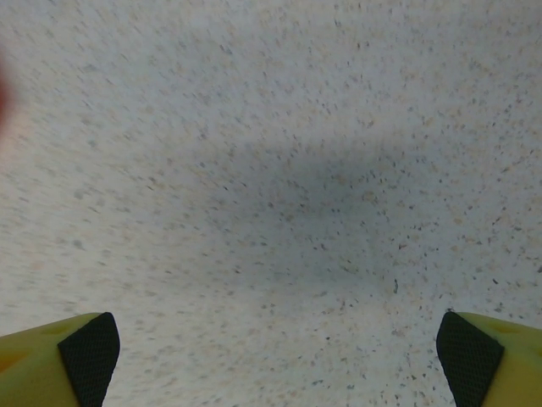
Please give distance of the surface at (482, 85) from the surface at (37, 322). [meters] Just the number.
0.322
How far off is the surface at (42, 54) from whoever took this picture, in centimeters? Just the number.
24.1
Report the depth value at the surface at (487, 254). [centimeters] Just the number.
19.6
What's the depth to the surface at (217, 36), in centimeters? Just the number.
24.4
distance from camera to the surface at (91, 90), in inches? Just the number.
9.1
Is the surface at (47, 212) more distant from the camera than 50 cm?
no
